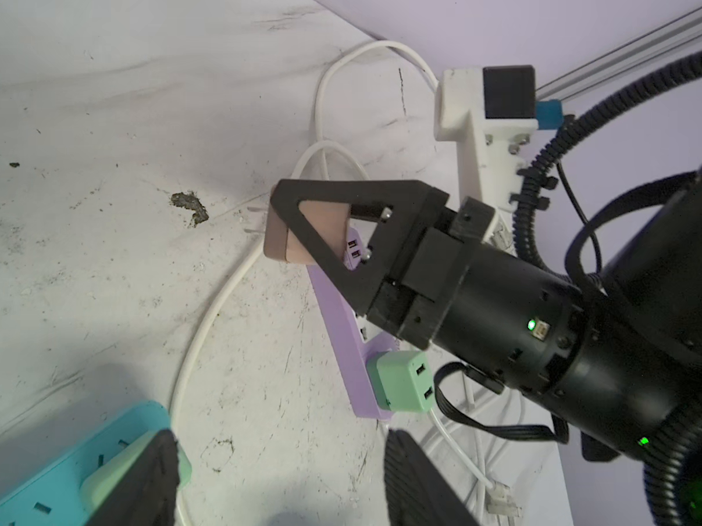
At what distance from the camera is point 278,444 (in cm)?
31.3

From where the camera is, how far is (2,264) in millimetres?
199

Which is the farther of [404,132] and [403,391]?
[404,132]

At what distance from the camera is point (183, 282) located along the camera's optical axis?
0.907 feet

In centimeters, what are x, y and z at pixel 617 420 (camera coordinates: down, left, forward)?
(5.8, -10.4, 18.1)

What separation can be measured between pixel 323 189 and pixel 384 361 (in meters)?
0.181

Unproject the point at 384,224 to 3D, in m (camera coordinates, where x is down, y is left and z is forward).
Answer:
(-0.018, -0.014, 0.191)

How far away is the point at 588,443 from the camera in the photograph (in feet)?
0.639

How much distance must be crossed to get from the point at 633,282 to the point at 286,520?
0.889 ft

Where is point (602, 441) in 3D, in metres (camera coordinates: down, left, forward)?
(0.069, -0.102, 0.189)

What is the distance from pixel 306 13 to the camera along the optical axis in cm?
43.7

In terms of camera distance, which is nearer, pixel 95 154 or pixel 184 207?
pixel 95 154

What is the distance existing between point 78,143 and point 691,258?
319 mm

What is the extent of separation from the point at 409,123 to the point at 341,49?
13.6 centimetres

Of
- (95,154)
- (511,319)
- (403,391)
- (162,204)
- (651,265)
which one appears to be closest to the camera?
(651,265)

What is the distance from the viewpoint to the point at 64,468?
185 mm

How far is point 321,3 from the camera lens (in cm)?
49.4

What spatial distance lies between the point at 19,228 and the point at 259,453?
218 millimetres

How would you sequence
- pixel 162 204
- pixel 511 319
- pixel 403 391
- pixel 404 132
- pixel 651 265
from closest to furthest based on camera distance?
pixel 651 265 → pixel 511 319 → pixel 162 204 → pixel 403 391 → pixel 404 132

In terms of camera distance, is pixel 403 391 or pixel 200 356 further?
pixel 403 391

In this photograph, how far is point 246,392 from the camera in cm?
30.0

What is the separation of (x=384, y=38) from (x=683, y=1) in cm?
41.8

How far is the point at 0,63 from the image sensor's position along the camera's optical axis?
0.689ft
